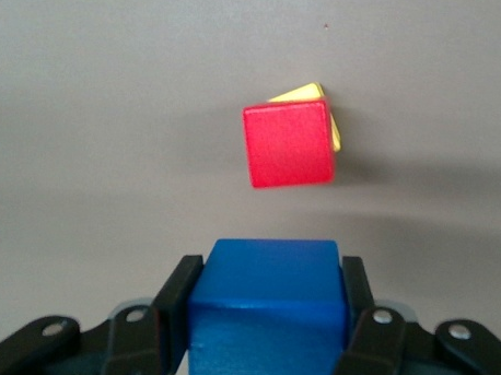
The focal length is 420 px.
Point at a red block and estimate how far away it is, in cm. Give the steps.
Position in the image: (289, 135)
Edge pixels: (246, 147), (330, 140)
Size in the image = sqrt((330 - 246)^2 + (147 - 140)^2) = 84 px
Actual size: about 4.8 cm
Distance = focal length * actual size / size in the image = 420 * 4.8 / 84 = 24.0 cm
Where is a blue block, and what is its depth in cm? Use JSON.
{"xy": [267, 302], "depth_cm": 13.3}
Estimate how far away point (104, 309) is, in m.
0.38
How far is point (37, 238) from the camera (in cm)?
38.0
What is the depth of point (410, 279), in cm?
35.1
